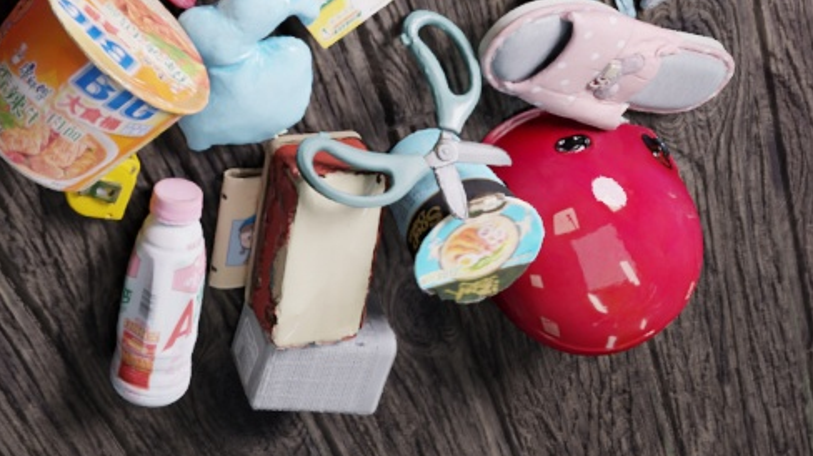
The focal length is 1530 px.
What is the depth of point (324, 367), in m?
1.279
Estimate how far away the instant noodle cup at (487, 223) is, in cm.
125.9
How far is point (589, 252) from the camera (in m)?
1.256
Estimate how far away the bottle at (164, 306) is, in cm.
125.2
